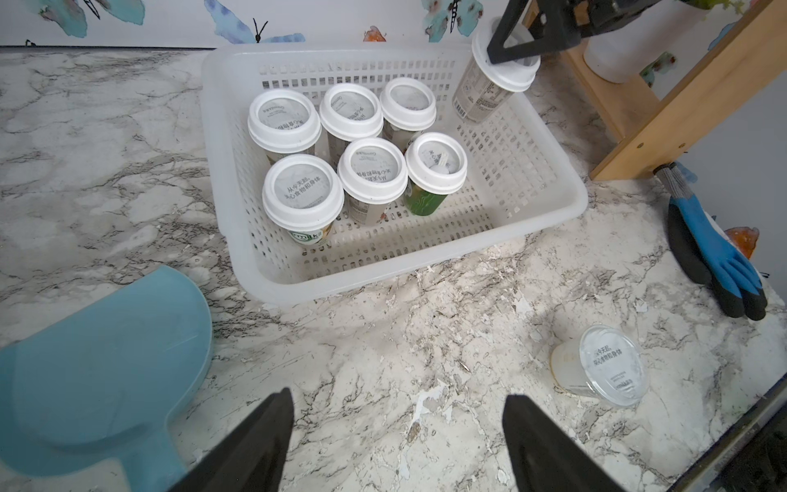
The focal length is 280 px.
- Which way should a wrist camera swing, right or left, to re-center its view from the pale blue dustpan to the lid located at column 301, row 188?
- right
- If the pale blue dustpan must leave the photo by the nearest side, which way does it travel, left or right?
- left
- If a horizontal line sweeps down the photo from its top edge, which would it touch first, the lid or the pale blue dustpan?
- the lid
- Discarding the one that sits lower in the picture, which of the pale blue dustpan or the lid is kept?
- the lid
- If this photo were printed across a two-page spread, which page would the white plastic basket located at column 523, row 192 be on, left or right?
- right
